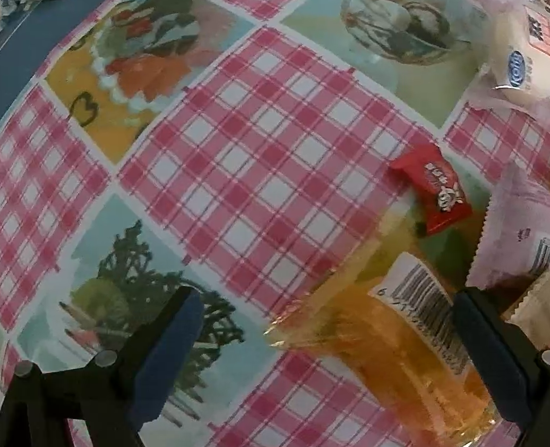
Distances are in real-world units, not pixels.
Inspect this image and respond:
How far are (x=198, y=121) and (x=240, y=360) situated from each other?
11.9cm

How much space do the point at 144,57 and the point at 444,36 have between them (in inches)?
7.46

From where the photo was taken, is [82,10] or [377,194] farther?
[82,10]

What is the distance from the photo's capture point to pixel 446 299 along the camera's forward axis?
0.336 ft

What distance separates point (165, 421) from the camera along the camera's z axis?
0.138 metres

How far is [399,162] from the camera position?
144 millimetres

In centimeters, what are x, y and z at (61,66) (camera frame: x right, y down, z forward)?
(-16.0, -10.6, 17.8)

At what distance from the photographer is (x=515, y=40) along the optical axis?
112 millimetres

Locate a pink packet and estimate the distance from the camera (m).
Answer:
(530, 234), 0.107 m

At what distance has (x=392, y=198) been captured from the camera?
0.148 metres

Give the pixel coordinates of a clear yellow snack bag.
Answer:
(397, 335)

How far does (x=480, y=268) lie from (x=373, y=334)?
6.0cm

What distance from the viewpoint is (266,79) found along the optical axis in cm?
16.3

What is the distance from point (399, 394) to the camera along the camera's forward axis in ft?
0.330

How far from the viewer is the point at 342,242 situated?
0.483ft

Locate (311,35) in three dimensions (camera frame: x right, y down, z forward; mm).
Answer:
(18, -109, 166)

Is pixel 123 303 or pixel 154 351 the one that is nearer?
pixel 154 351

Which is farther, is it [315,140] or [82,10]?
[82,10]

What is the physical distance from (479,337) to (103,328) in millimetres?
167

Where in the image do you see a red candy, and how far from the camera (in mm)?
[434,186], 132 mm
